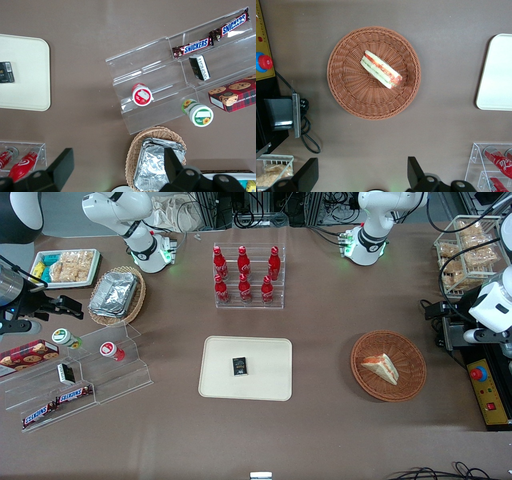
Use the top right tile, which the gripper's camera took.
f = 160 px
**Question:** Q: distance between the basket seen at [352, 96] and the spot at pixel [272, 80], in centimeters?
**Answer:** Around 26.3 centimeters.

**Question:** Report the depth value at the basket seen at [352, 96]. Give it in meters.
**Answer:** Roughly 0.549 meters.

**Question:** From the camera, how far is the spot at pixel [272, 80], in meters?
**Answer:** Roughly 0.506 meters.

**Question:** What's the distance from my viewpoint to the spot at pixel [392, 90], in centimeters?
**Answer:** 54.2 centimeters from the camera.

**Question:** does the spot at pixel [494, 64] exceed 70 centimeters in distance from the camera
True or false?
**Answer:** false

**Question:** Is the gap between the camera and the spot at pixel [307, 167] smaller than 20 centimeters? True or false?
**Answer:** true

